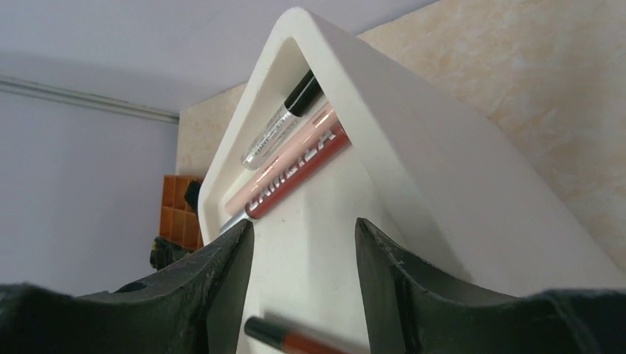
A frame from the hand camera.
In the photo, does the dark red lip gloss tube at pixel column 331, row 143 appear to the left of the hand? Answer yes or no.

no

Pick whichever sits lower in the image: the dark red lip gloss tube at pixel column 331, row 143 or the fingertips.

the fingertips

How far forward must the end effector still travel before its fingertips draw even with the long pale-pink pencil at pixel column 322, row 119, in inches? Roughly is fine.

approx. 2 in

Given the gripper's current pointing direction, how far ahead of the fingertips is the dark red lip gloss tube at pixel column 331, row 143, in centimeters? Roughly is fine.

approx. 4 cm

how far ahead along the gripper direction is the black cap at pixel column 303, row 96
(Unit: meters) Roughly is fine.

approx. 0.07 m

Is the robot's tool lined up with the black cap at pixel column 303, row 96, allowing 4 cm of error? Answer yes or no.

yes

